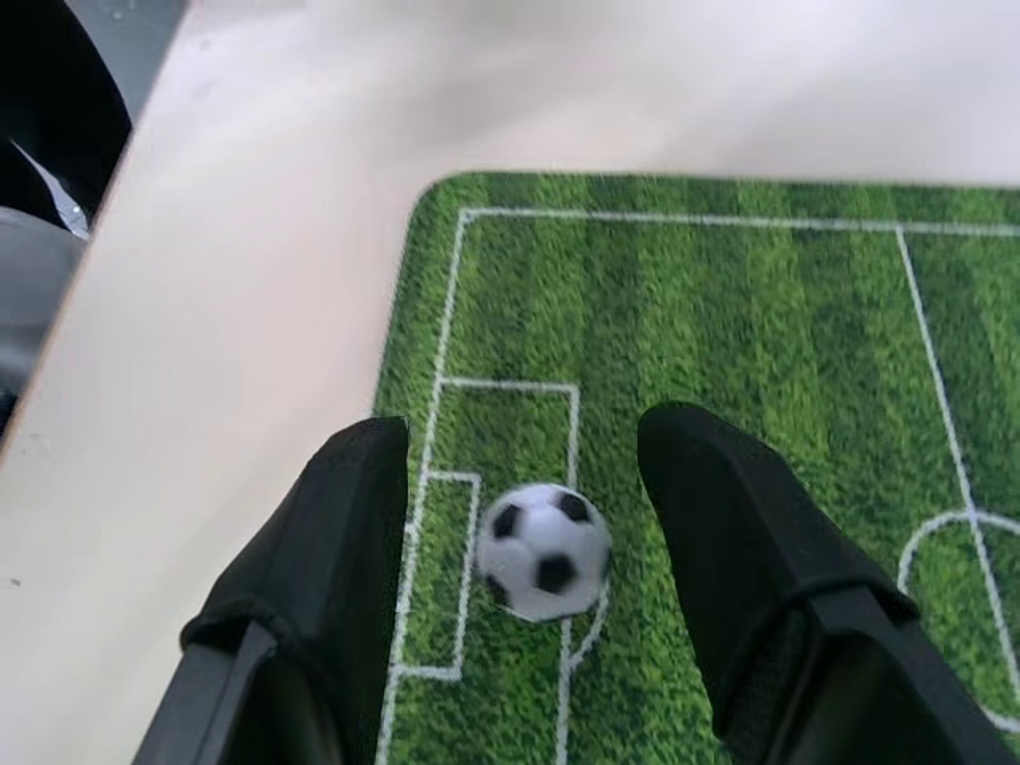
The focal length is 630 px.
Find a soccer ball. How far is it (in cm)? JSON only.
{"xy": [544, 537], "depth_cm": 10.1}
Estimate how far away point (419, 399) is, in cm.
13.7
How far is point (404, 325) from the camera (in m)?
0.14
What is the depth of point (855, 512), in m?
0.12
